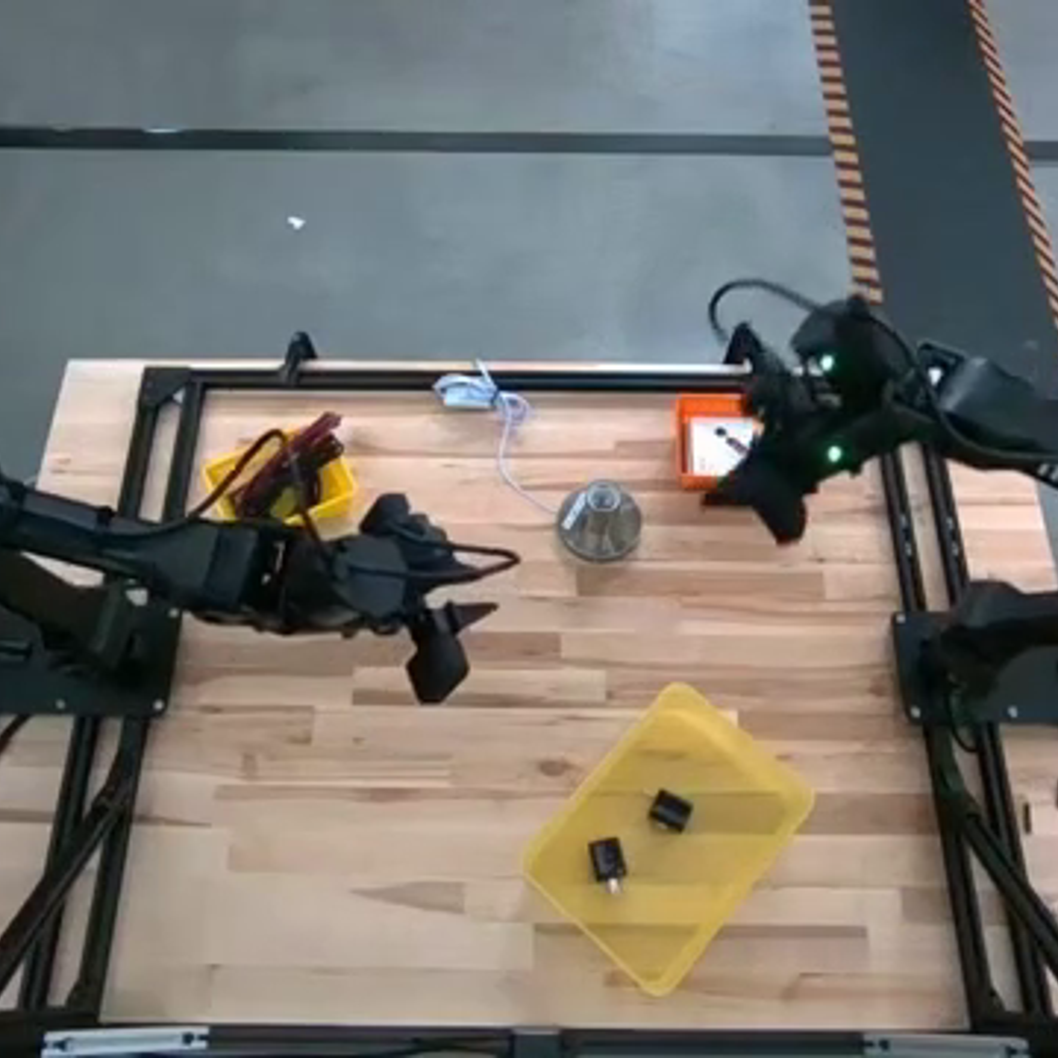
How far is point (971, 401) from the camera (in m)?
0.701
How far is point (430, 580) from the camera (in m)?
0.761
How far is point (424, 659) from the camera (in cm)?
77.9
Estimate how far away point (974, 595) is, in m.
0.927
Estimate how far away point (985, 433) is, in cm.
69.9
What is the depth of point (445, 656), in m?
0.766
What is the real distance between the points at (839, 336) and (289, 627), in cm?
48.6
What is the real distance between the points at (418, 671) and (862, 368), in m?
0.434
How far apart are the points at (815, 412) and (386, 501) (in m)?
0.383
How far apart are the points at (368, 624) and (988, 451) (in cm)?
50.5
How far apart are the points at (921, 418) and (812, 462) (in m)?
0.108
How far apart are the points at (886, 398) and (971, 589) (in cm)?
31.3
